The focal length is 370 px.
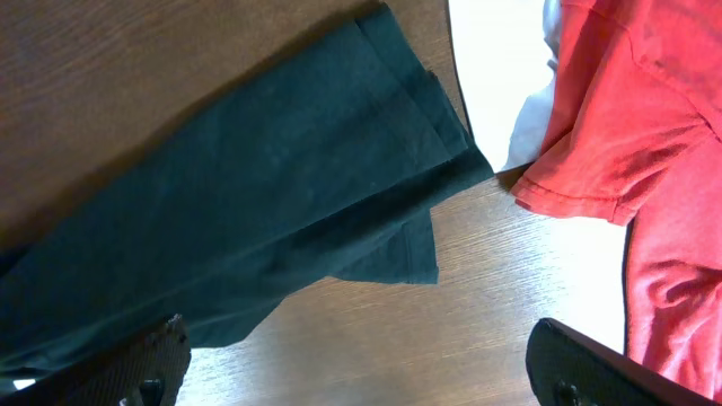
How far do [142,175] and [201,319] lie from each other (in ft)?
0.46

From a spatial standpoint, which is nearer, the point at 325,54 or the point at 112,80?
the point at 325,54

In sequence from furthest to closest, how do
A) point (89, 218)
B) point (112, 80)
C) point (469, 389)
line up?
point (469, 389)
point (89, 218)
point (112, 80)

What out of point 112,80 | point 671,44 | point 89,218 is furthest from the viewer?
point 89,218

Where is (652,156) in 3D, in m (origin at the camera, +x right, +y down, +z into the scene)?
(0.201, -0.031, 0.246)

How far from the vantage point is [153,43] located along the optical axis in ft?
0.91

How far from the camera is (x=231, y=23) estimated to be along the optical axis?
0.872 ft

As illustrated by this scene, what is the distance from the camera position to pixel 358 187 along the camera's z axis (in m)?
0.29

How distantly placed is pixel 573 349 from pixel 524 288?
25.5 cm

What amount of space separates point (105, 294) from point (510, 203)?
369 mm

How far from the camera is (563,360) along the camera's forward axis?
0.08 metres

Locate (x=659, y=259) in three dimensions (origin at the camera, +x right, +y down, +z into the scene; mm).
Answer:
(234, 45, 281)

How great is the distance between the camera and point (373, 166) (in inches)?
11.04

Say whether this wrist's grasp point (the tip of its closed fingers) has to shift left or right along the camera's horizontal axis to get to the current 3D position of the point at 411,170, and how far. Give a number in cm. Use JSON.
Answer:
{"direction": "right", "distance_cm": 4.1}

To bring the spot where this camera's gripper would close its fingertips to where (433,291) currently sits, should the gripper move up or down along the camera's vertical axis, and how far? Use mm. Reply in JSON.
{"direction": "down", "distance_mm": 44}

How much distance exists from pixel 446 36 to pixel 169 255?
0.29 meters

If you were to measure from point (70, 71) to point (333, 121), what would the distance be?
0.722 ft

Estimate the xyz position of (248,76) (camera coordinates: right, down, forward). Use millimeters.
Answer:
(-83, -95, 277)

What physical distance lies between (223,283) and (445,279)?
19.5cm

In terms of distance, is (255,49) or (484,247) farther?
(484,247)

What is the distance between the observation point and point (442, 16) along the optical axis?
0.813 feet

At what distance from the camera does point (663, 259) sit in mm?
280

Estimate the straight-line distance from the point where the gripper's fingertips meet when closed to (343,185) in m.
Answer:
0.20

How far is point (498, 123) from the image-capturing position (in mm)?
264

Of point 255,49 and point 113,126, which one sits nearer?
point 255,49

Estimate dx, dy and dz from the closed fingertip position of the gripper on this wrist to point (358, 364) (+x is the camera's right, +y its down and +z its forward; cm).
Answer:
(0.1, 12.5, 26.2)

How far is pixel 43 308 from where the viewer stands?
347 millimetres
